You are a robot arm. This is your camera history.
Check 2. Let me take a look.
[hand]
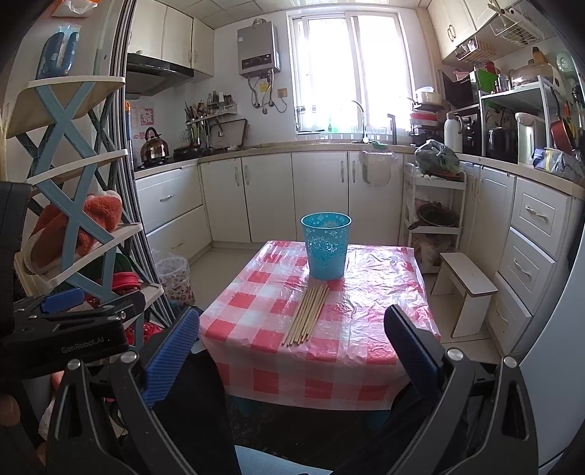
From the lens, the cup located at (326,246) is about 56.0 centimetres away.
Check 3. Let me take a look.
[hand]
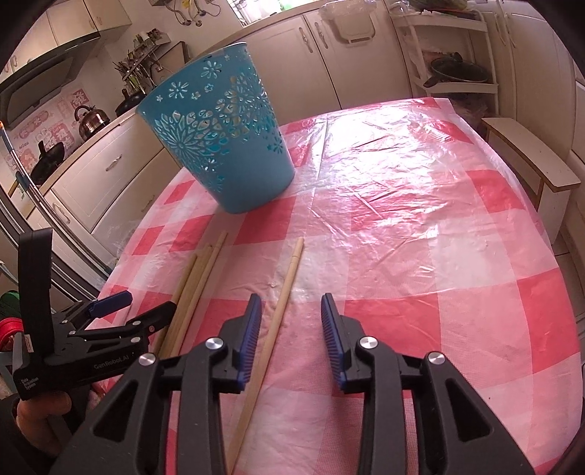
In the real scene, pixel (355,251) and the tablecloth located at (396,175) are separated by 8.9 centimetres, point to point.
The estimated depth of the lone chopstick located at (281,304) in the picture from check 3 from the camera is 14.3 centimetres.
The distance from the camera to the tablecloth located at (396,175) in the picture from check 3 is 18.4 centimetres.
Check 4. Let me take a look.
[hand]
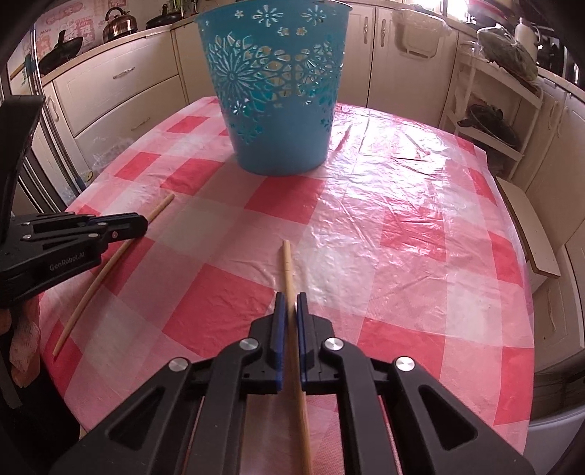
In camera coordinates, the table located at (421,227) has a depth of 16.2 centimetres.
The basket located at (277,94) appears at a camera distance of 13.9 centimetres.
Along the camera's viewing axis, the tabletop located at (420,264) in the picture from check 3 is 12.1 centimetres out.
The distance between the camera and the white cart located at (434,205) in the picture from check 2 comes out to 122.4 centimetres.
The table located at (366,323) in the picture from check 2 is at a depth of 43.5 centimetres.
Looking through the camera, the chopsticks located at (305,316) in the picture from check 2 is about 47.6 centimetres away.
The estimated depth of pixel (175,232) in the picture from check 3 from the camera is 27.9 centimetres.
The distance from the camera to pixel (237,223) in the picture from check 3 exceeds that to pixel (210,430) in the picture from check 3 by 19.1 centimetres.
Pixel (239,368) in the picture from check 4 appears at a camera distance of 6.4 centimetres.
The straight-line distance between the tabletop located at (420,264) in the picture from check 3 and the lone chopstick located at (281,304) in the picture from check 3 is 9.2 centimetres.
